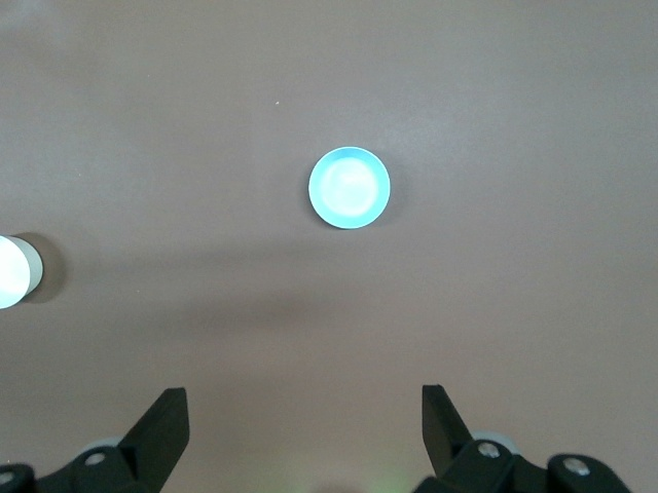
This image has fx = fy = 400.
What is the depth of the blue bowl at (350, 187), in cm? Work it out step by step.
Actual span ~ 12.4 cm
Opposite edges: (349, 147), (349, 229)
Apparent span = 229 - 147 = 82 px
Depth = focal length * actual span / apparent span = 400 * 12.4 / 82 = 60.5 cm
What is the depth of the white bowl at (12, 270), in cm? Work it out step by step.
Actual span ~ 9.5 cm
Opposite edges: (22, 239), (22, 300)
Apparent span = 300 - 239 = 61 px
Depth = focal length * actual span / apparent span = 400 * 9.5 / 61 = 62.3 cm
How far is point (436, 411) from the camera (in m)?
0.13
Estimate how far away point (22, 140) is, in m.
0.63
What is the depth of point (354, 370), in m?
0.68
